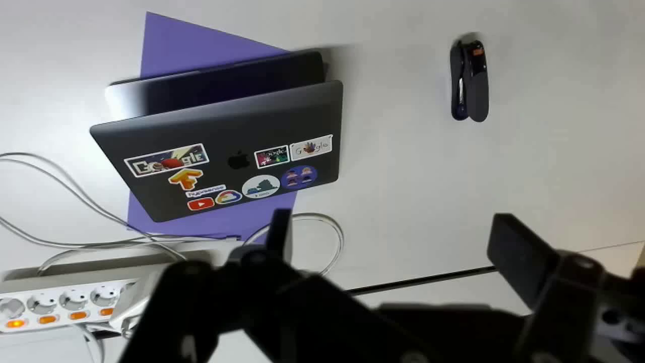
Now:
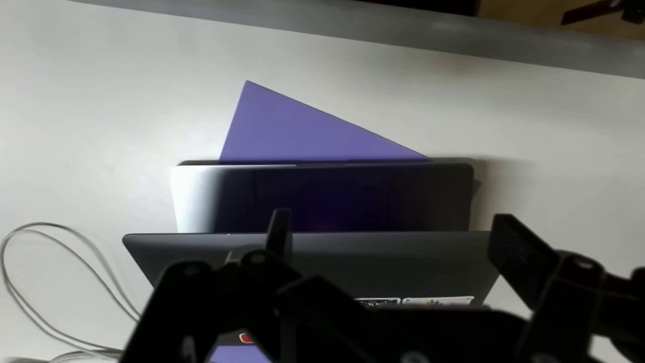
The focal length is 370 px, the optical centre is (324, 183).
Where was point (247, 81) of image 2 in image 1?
[147, 12]
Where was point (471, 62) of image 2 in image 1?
out of view
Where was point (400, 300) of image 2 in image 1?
[288, 148]
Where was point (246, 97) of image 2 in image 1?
[149, 25]
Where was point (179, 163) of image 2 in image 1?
[110, 84]
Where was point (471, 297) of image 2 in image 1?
[331, 135]
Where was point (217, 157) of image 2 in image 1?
[138, 75]
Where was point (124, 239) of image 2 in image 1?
[91, 130]
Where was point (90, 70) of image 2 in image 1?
[16, 20]
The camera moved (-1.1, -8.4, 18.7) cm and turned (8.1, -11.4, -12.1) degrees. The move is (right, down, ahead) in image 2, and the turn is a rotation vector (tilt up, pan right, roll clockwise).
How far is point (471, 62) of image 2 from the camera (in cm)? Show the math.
Match in image 1: out of view, so can't triangulate
Depth ≈ 34.7 cm
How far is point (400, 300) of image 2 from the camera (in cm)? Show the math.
Match in image 1: (288, 148)
Lens distortion: small
Corrected for the turn = (288, 148) rotated by (-8.1, 11.4, 12.1) degrees = (364, 201)
Shift in y = 201 - 300 = -99 px
Pixels from centre = 201 - 183 = 18 px
Depth = (focal length · move down - pixels from centre · move ahead) / shift = (370 · (-8.4) - 18 · 18.7) / (-99) = (-3108 - 336.6) / (-99) = -3444.6 / (-99) = 34.8 cm
